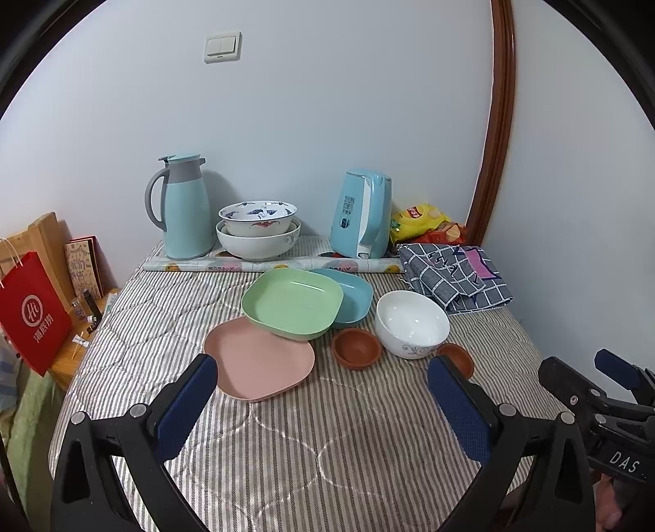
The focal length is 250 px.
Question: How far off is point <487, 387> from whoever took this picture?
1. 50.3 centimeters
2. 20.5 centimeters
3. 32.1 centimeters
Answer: 3

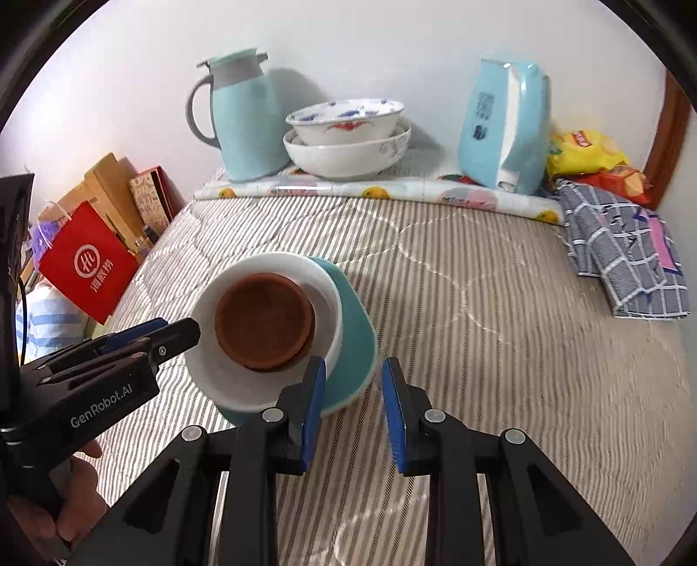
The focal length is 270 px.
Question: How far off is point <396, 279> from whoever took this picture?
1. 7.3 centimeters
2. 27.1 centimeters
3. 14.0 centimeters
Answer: 2

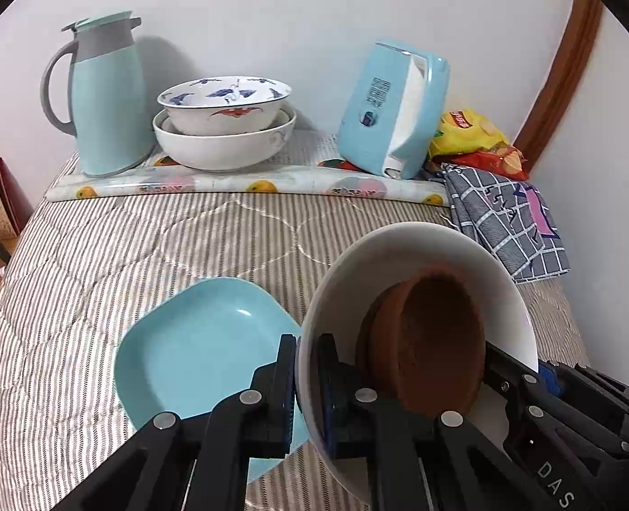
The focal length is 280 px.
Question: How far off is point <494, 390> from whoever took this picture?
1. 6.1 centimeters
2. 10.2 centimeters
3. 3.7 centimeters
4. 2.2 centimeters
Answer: 2

